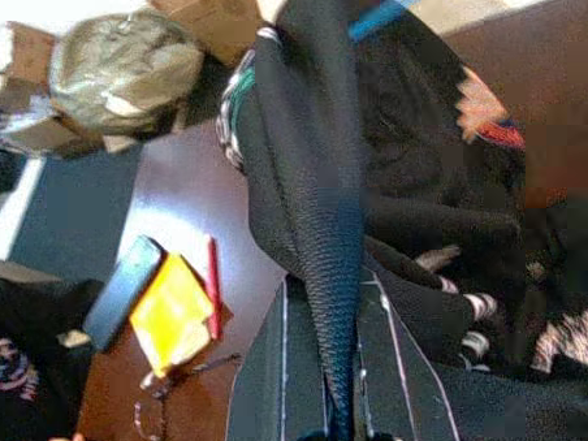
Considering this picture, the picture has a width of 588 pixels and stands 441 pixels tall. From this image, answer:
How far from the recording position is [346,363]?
7.8cm

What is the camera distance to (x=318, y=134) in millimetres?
112

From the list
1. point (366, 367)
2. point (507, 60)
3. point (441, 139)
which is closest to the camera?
point (366, 367)

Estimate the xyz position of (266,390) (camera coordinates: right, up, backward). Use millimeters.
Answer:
(-4, -23, -73)

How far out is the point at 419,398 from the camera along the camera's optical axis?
73 millimetres

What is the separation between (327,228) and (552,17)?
51.4 centimetres

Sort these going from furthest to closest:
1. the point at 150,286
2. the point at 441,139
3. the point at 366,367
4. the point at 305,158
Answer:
1. the point at 150,286
2. the point at 441,139
3. the point at 305,158
4. the point at 366,367

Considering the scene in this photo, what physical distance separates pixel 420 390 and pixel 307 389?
1.6 cm

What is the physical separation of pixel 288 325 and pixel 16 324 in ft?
3.04

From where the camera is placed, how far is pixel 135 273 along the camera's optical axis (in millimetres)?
767

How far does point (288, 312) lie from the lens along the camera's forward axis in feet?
0.28

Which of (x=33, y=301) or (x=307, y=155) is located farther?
(x=33, y=301)

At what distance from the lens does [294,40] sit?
14.1cm

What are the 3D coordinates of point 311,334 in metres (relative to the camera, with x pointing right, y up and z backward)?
(0.003, -0.017, -0.082)

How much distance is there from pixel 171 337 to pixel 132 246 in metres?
0.19

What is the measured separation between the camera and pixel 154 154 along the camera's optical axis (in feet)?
2.87

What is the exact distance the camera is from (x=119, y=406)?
699 millimetres

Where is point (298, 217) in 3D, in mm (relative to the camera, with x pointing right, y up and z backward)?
(1, 1, -96)

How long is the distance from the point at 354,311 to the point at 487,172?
0.31 meters

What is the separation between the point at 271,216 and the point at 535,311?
0.975 ft

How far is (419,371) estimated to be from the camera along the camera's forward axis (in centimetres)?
7.7

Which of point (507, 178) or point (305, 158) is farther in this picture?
point (507, 178)
